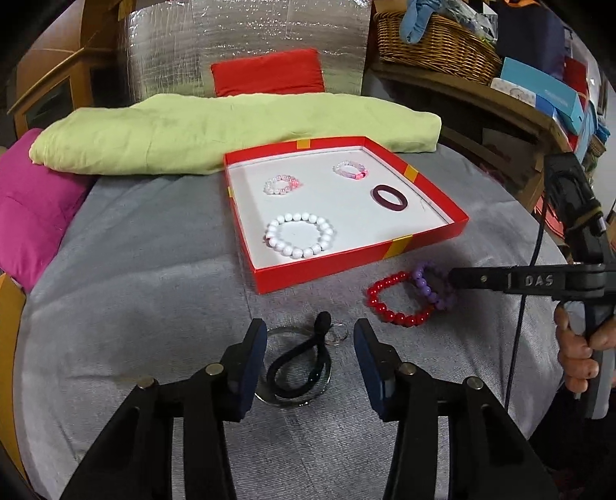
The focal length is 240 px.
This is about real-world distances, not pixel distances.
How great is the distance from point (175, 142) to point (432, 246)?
0.393m

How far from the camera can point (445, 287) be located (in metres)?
0.206

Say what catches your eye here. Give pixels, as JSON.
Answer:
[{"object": "silver ring", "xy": [293, 369]}, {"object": "pink cushion", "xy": [27, 208]}]

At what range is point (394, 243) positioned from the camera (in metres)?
0.210

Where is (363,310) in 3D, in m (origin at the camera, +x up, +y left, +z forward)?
(-0.039, -0.046, 0.190)

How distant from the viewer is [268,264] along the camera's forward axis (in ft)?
0.701

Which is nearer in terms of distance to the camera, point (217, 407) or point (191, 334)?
point (217, 407)

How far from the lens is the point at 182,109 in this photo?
1.189 ft

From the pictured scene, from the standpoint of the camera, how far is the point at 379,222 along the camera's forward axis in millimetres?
264

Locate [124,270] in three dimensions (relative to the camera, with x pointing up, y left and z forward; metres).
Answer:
(-0.008, 0.204, 0.205)

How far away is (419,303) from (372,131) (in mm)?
373

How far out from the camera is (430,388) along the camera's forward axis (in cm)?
6.3

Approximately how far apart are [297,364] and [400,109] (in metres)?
0.566

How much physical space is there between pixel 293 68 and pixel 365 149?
1.917 feet

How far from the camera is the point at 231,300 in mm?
194

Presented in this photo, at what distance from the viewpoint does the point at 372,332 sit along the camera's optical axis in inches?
3.98

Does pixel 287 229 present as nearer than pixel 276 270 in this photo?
No

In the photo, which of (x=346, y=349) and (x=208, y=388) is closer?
(x=208, y=388)
